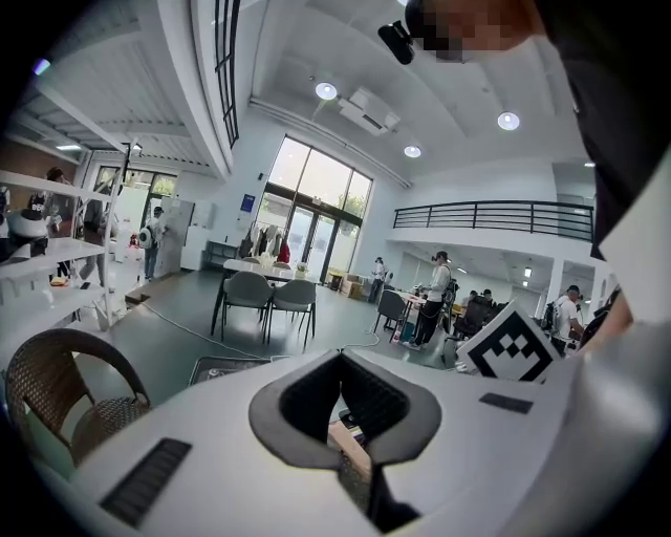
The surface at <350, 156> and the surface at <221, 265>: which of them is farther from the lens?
the surface at <350, 156>
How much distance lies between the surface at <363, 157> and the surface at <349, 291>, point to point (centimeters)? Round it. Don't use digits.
four hundred forty-one centimetres
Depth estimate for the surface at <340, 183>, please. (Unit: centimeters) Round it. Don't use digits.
four hundred ninety-five centimetres
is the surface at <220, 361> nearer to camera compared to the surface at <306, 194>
yes
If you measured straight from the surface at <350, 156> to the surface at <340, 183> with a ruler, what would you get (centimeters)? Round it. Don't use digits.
one hundred centimetres
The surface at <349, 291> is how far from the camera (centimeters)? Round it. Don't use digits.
four hundred eighty centimetres
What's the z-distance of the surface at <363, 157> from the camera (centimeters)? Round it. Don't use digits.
four hundred fifty-nine centimetres
